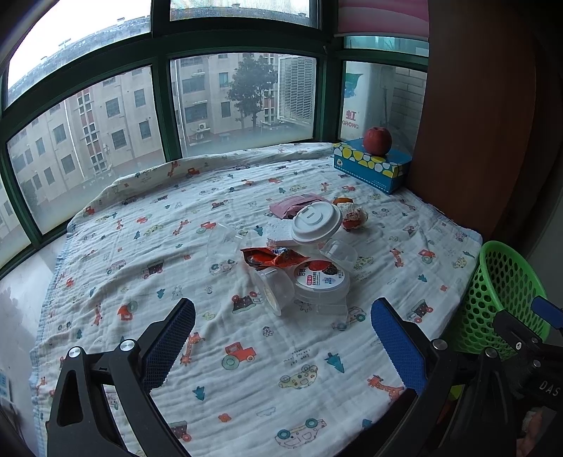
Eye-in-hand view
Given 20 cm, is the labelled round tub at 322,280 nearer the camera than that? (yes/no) no
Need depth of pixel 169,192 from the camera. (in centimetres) approx. 56.5 cm
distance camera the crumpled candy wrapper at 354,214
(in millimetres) approx. 393 mm
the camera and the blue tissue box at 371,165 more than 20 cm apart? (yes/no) yes
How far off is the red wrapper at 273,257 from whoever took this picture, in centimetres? approx. 30.4 cm
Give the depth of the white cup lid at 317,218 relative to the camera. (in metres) approx. 0.346 m
